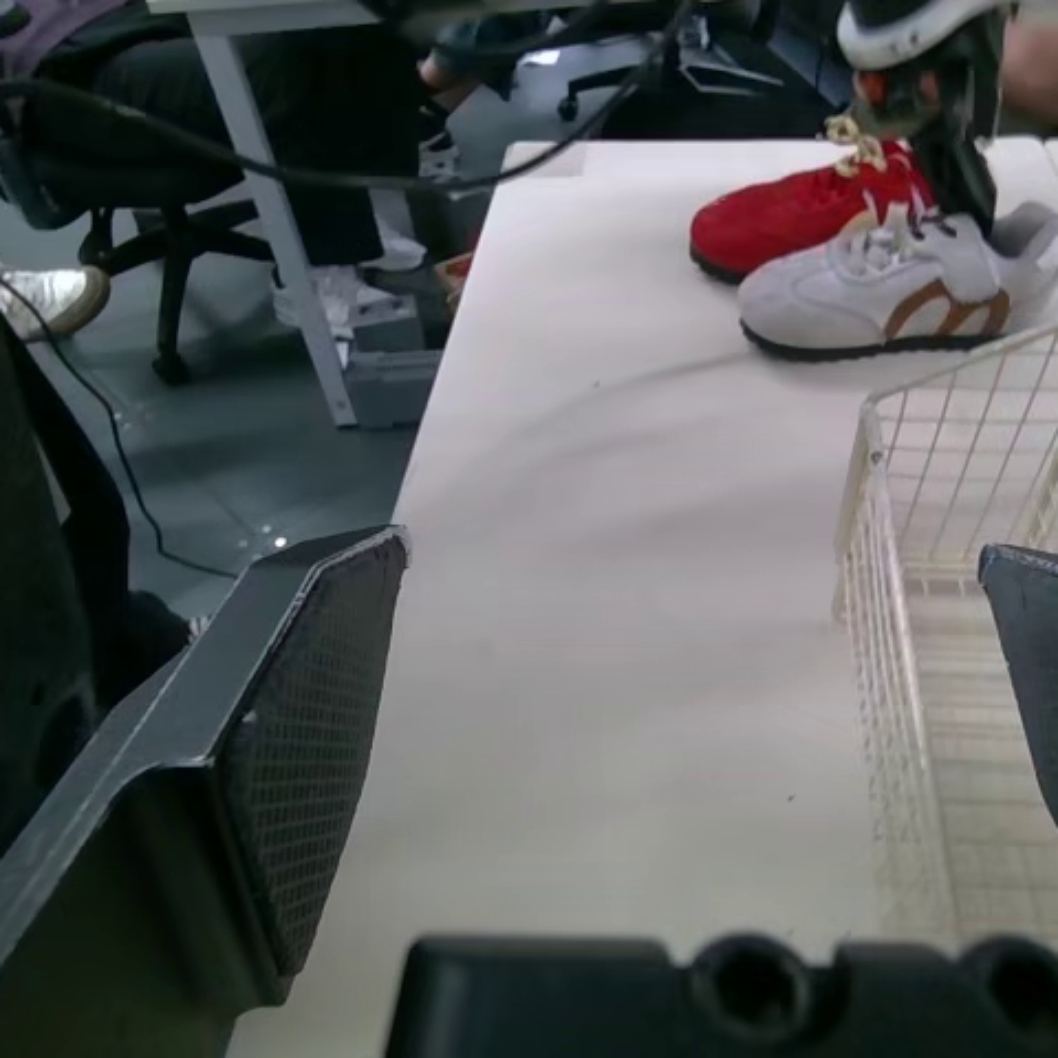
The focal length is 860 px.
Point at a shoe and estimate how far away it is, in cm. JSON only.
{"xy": [911, 285], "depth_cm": 41.0}
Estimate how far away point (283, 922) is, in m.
0.067
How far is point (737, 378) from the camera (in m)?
0.416
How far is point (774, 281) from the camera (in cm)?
42.7
